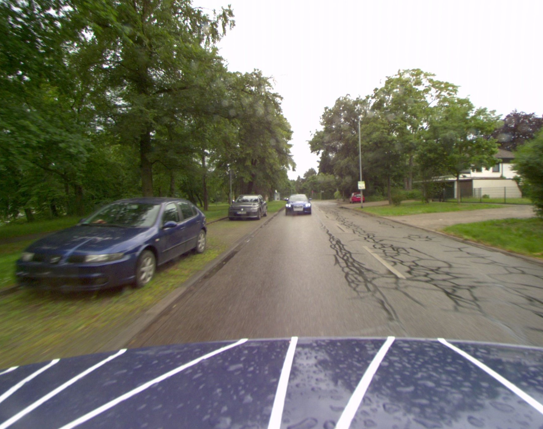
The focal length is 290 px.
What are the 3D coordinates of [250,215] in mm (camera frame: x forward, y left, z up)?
(15685, 1066, -26)

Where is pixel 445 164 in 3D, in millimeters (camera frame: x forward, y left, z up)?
(20977, -13653, 3890)

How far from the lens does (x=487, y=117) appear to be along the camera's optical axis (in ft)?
62.2

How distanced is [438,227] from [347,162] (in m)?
25.8

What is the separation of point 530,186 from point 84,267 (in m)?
14.2

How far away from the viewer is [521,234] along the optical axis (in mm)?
8210

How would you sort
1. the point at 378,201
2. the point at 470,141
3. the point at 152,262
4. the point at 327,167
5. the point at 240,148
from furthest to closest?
the point at 327,167 > the point at 378,201 > the point at 240,148 > the point at 470,141 > the point at 152,262

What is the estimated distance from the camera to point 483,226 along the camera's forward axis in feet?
34.0

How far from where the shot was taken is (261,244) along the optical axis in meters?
9.42

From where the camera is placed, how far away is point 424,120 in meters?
22.1

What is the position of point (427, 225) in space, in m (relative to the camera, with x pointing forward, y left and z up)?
(12.97, -7.42, -0.53)

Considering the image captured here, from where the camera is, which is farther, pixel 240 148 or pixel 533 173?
pixel 240 148

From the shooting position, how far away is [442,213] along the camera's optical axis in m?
18.0

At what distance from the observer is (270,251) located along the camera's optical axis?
8.29 meters

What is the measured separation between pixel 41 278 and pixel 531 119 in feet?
237

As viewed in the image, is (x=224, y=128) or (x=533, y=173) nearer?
(x=533, y=173)

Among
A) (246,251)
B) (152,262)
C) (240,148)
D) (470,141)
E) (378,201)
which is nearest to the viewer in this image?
(152,262)

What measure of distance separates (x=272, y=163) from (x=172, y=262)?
88.4 feet

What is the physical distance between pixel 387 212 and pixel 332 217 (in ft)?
16.3

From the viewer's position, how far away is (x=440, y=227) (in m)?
12.2

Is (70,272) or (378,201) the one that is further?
(378,201)

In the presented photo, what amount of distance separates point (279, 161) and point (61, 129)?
24.0 metres

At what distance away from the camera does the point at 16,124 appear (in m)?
9.17
